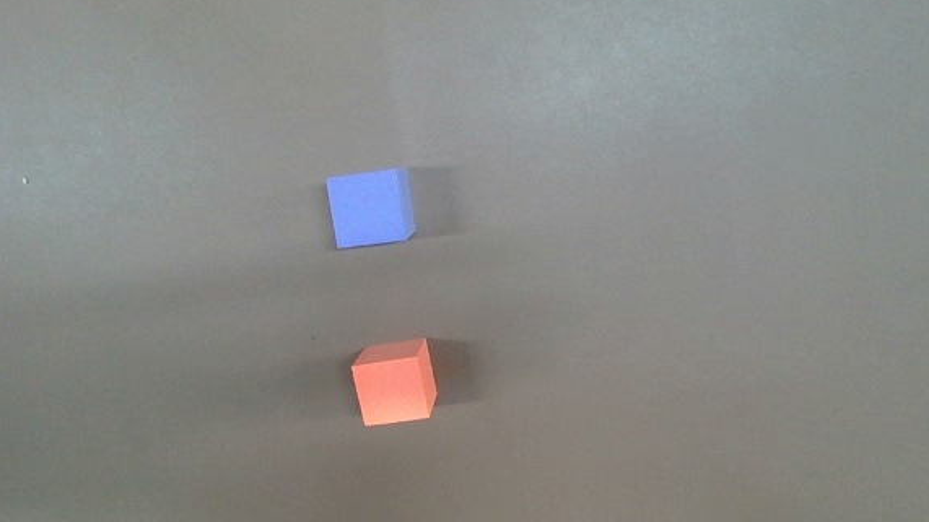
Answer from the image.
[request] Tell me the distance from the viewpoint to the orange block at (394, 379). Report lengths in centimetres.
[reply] Approximately 57.1 centimetres.
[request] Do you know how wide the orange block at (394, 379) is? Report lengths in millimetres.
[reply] Approximately 72 millimetres.
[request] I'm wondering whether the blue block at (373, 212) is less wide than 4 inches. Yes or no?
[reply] Yes.
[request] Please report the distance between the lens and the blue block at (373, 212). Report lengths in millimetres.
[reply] Approximately 529 millimetres.
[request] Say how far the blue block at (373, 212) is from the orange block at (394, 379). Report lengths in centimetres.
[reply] Approximately 15.1 centimetres.
